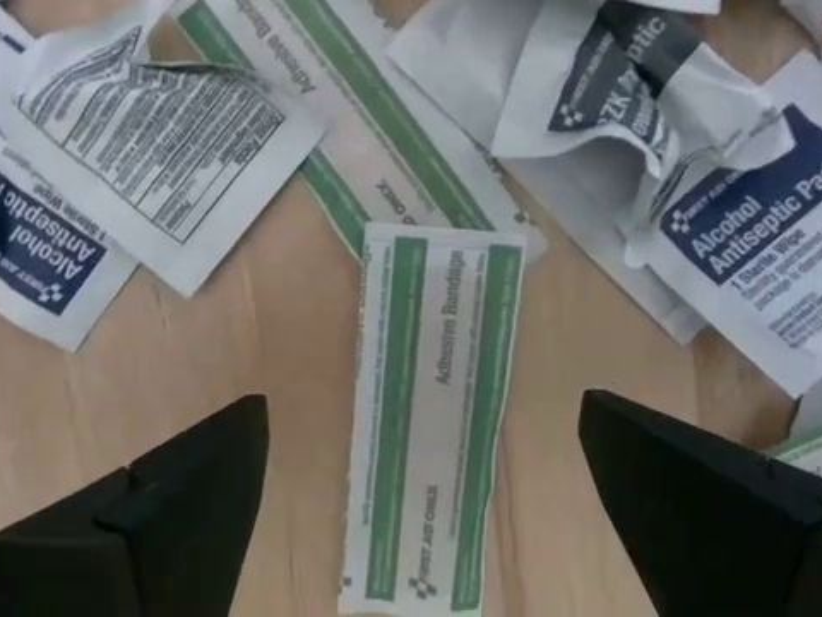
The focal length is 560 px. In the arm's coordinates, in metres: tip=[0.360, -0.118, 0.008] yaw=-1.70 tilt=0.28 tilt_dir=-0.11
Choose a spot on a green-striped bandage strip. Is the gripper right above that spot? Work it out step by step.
Green-striped bandage strip: pixel (428, 420)
Spot straight below the gripper: (417, 401)
Offset right in the image: about 0.002 m
Offset up in the image: about -0.004 m
Image right, in the arm's axes = (cos(yaw), sin(yaw)) = (cos(-1.70), sin(-1.70)) = (-0.129, -0.992)
Image up, in the arm's axes = (-sin(yaw), cos(yaw)) = (0.992, -0.129)
Move = offset right * image right + offset up * image up = 0.002 * (-0.129, -0.992) + (-0.004) * (0.992, -0.129) = (-0.004, -0.001) m
Goal = tip + move = (0.360, -0.118) + (-0.004, -0.001) = (0.356, -0.119) m
Length of the move = sqrt((-0.004)^2 + (-0.001)^2) = 0.004 m
Lined up (within 0.02 m)? 0.004 < 0.02, so yes
